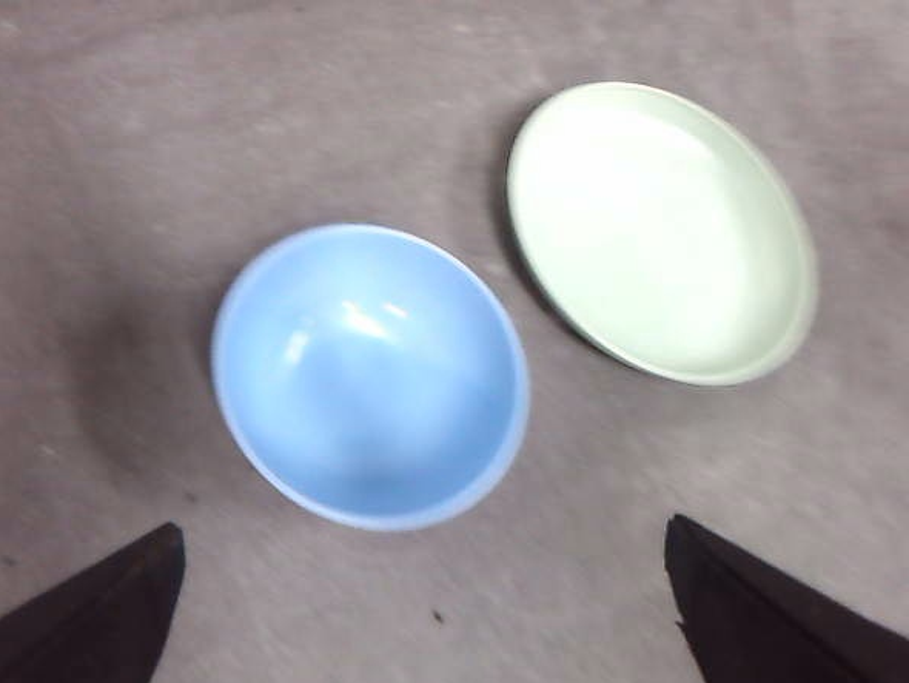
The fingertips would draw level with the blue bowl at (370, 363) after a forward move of 0.22m.
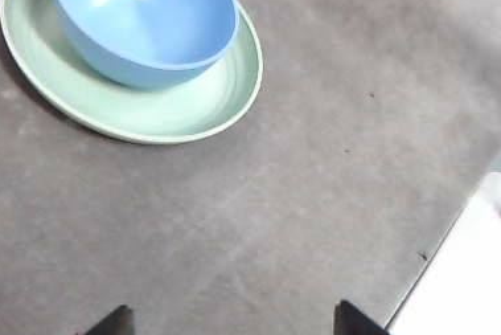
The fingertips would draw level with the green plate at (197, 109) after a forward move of 0.35m.
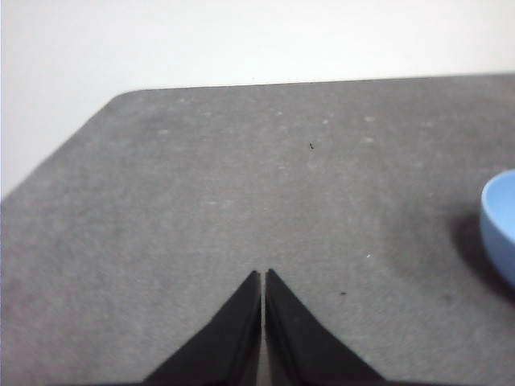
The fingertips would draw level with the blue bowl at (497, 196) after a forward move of 0.16m.
